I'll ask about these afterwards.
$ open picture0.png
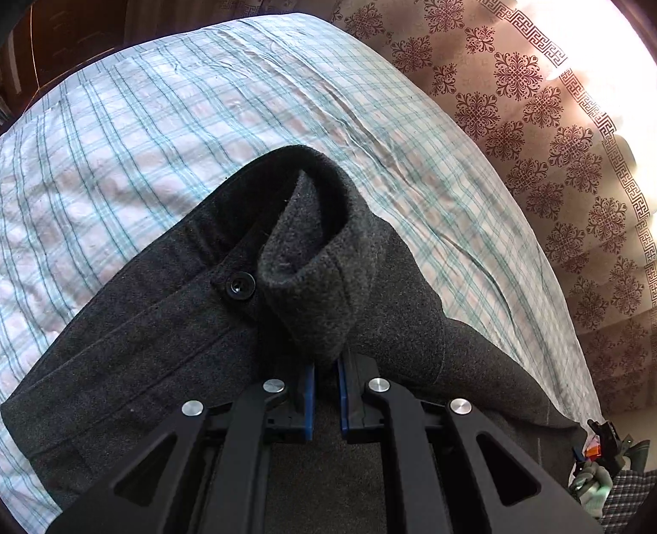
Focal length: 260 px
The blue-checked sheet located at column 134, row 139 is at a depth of 15.3 centimeters.
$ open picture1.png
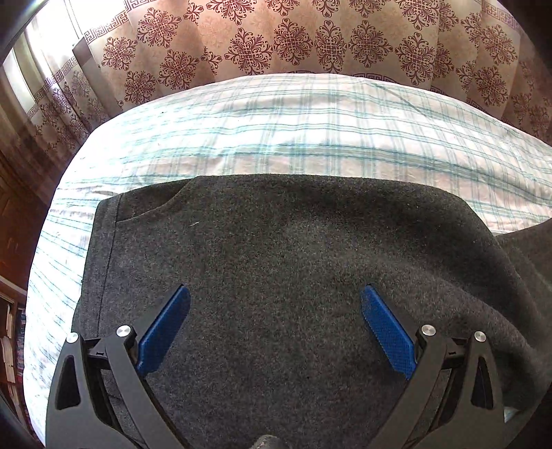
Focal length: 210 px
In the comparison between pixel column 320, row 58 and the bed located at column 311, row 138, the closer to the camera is the bed located at column 311, row 138.
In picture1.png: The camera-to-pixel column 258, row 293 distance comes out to 12.7 centimeters.
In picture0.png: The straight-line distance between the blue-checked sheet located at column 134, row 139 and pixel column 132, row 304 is 13.9 centimeters.
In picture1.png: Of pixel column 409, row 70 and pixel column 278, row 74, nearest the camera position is pixel column 278, row 74.
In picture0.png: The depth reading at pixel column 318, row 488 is 9.8 centimeters.
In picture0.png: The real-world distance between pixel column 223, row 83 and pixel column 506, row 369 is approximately 35.4 centimeters.
